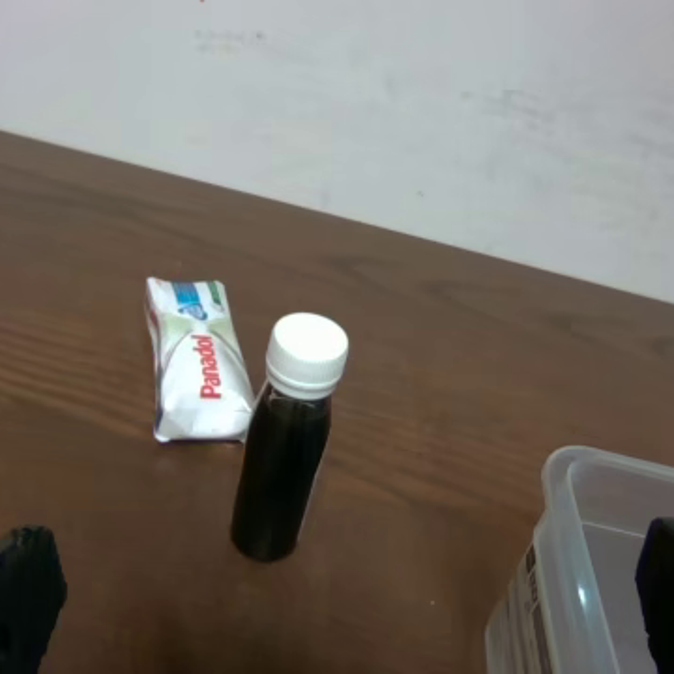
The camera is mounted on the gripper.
### Looking at this photo, what's the depth of the white cap? [m] No need to be exact.
~0.22 meters

### lateral delta fingertips to the white cap
[m] No need to be exact.
0.01 meters left

### Does the container seen at x=566, y=624 lie left or right of the jaws?
right

